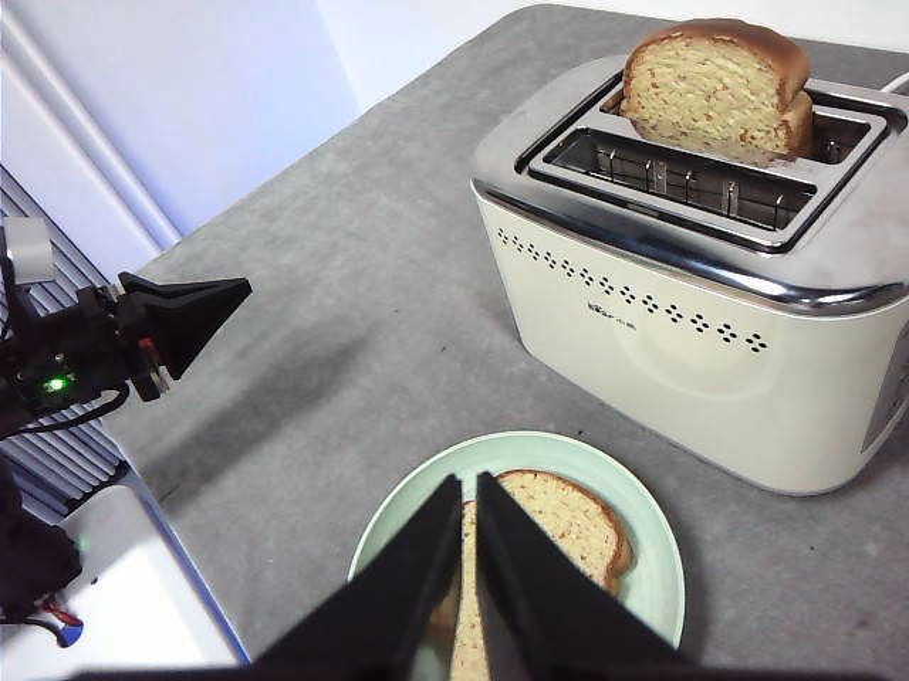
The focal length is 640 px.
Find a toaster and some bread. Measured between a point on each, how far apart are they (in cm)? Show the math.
Toaster: pixel (717, 294), depth ≈ 28.2 cm
Bread: pixel (712, 84), depth ≈ 30.9 cm
Offset across the image ≈ 10.3 cm
Depth offset = 30.9 - 28.2 = 2.7 cm
Distance = √(offset across the image² + depth offset²) = √(10.3² + 2.7²) = 10.6 cm
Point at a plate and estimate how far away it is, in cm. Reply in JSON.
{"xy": [651, 595], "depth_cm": 36.6}
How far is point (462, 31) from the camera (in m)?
0.931
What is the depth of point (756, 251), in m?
0.276
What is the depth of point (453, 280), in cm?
59.7
